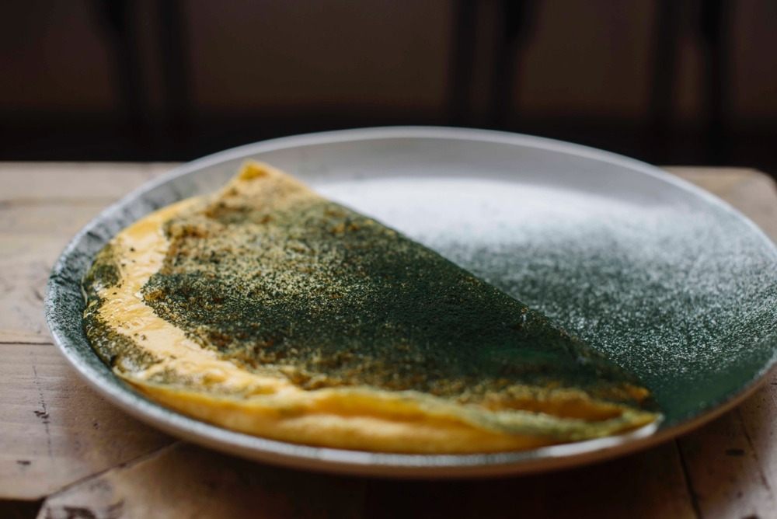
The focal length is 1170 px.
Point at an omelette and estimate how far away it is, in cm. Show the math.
Pixel: (339, 332)
Edge pixels: (91, 270), (658, 414)
Size in the image = sqrt((658 - 91)**2 + (414 - 270)**2) = 585 px
True size ~ 19.5 cm
Distance from the camera = focal length * true size / size in the image = 1170 * 19.5 / 585 = 39.0 cm
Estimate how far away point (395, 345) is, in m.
0.38
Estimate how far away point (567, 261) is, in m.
0.47
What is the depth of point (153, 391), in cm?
36.3
